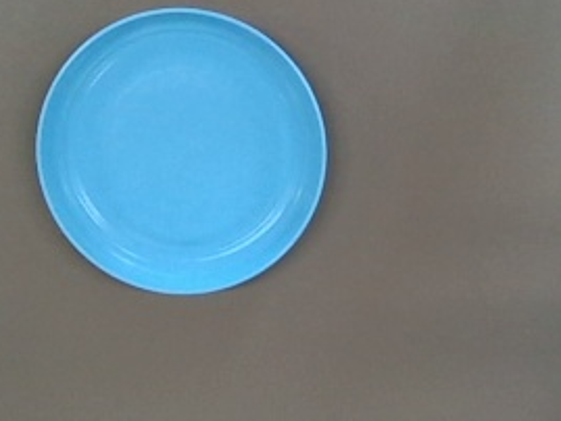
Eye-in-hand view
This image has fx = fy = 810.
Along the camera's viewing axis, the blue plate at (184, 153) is 565 mm out.
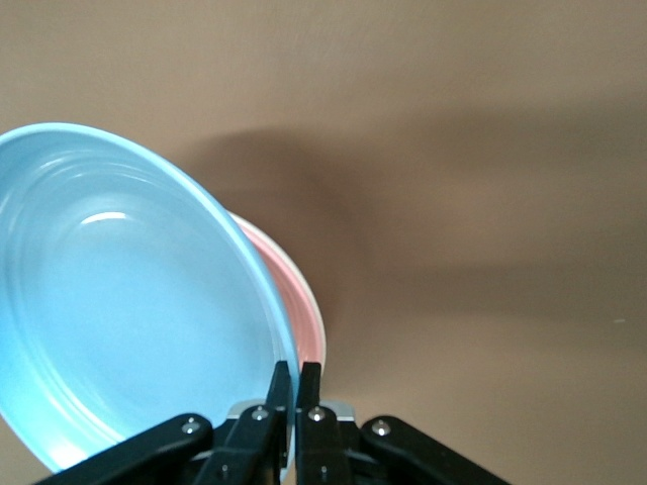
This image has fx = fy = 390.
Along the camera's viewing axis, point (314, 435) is 107 mm out.
